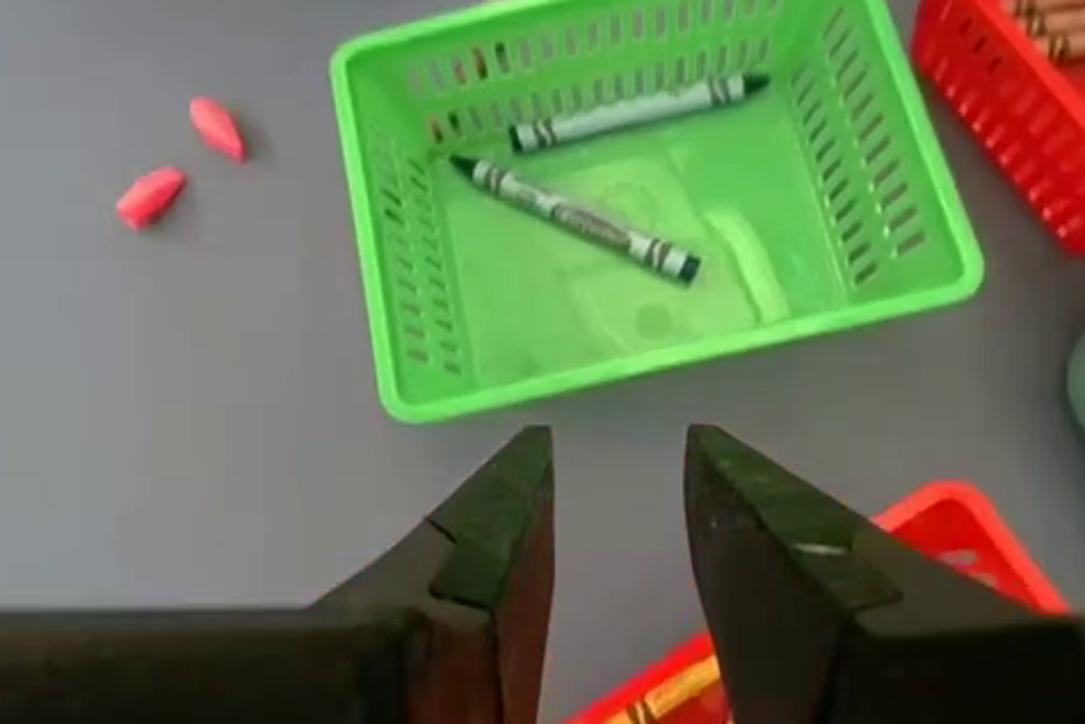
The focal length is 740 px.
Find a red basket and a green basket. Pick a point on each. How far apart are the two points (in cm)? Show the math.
Red basket: pixel (1001, 99), depth ≈ 21.5 cm
Green basket: pixel (423, 375), depth ≈ 20.5 cm
Difference in the image plane ≈ 18.5 cm
Depth difference = 21.5 − 20.5 = 1.0 cm
Straight-line distance = √(difference in the image plane² + depth difference²) = √(18.5² + 1.0²) = 18.5 cm
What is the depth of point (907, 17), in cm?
25.8
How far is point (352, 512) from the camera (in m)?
0.24
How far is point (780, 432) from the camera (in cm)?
23.1
